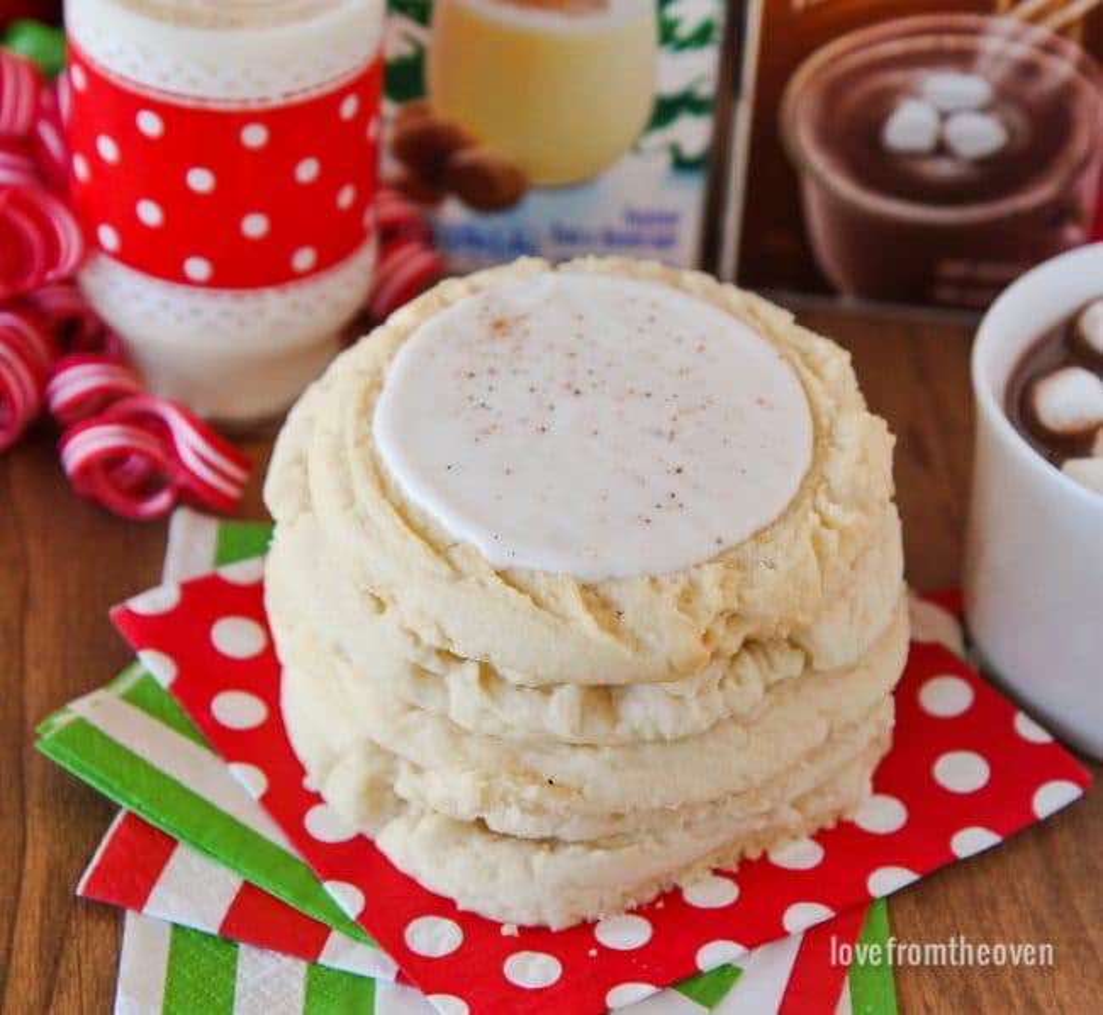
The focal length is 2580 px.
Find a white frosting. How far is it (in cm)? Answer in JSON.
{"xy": [594, 425], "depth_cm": 38.3}
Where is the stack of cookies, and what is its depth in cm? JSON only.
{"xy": [586, 586], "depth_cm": 36.3}
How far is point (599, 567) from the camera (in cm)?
36.3
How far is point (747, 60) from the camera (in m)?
0.46
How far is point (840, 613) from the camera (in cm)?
37.3
